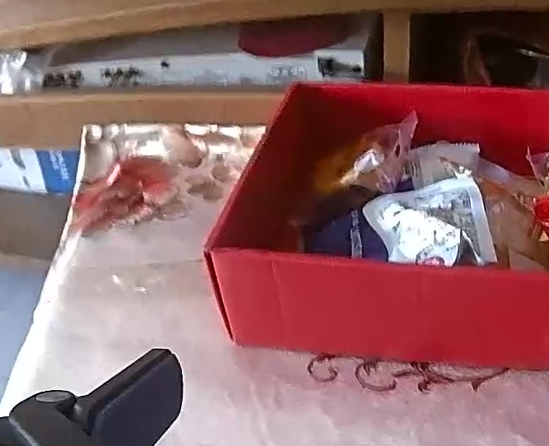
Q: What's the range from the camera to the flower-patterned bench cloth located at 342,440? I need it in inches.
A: 11.1 inches
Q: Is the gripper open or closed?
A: It can't be told, because only one black part of what is likely the gripper is in view.
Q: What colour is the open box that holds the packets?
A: Bright red
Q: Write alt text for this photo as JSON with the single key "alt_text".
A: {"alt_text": "A red open box of small wrapped packets on a pale pink patterned cloth, with wooden shelving behind and a black gripper part at the lower left."}
